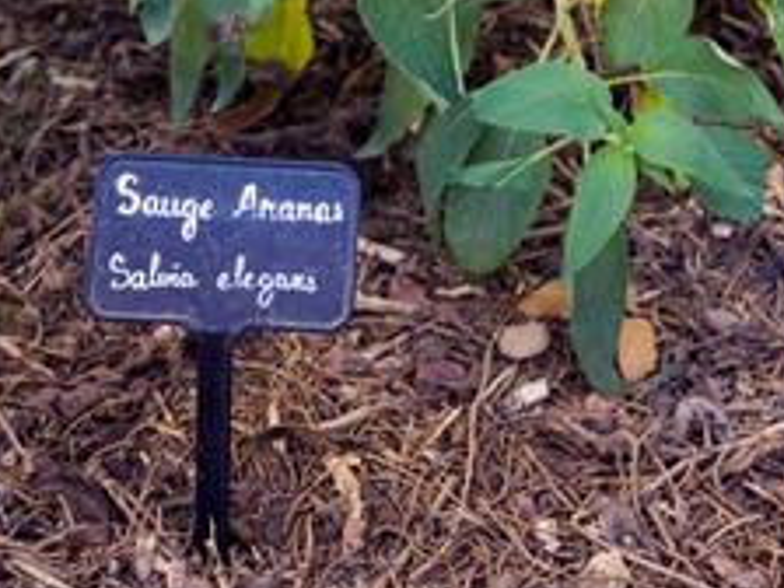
Q1. what is distance of the label stake in soil at pixel (222, 274) to the camera
Round it.
A1. Around 1.4 m.

Q2. depth from camera for the surface at (89, 22)
Round it.
A2. Around 1.7 m.

Q3. How far apart are the surface at (488, 344) and the label stake in soil at pixel (222, 274) in real space, point to point? Round it.
A3. Around 0.2 m.

Q4. Can you tell how far the surface at (736, 281) is from the camera? Round it.
A4. Around 1.6 m.

Q5. What's the distance to the surface at (488, 344) from the camera position? Round it.
A5. Around 1.5 m.

